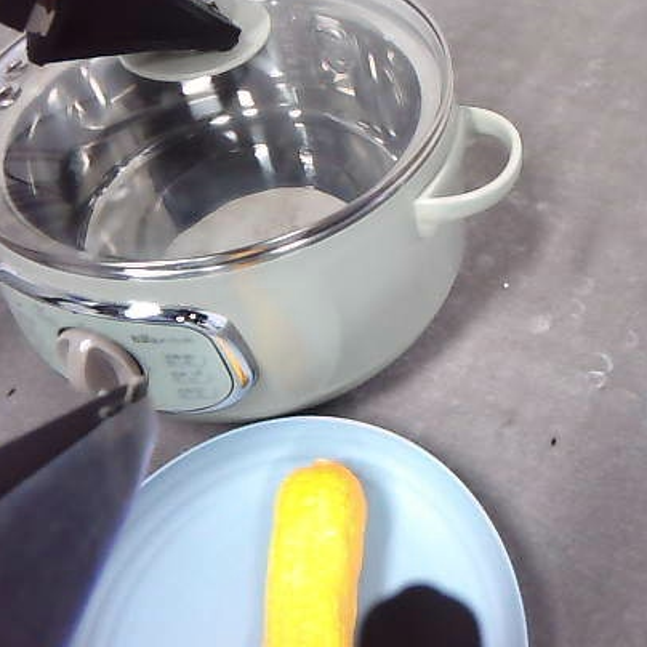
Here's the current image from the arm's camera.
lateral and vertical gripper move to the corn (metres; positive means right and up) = -0.039, -0.157
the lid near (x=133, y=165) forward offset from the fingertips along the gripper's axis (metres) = 0.313
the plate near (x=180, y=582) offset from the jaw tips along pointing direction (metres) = 0.139
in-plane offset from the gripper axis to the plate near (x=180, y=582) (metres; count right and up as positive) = -0.103, -0.182
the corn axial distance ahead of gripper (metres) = 0.125
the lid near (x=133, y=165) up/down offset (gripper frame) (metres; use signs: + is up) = -0.032
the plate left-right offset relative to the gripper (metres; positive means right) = -0.103
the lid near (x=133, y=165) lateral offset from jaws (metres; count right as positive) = -0.165
